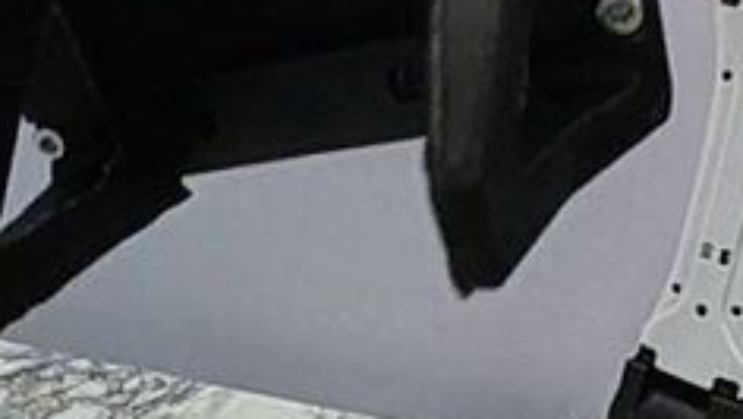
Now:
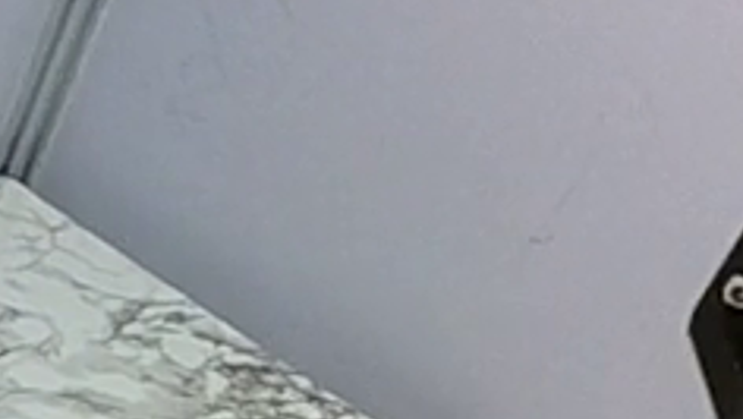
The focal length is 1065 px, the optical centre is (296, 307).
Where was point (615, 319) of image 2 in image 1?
[347, 187]
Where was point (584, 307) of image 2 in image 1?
[313, 187]
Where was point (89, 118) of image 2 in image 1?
out of view
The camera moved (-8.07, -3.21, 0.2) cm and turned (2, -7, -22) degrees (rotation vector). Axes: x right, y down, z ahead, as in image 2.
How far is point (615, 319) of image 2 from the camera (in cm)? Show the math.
Match in image 1: (347, 187)
Lens distortion: too large to triangulate
Depth ≈ 75.7 cm
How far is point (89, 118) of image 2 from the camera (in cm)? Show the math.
Match in image 1: out of view, so can't triangulate
Depth ≈ 93.3 cm
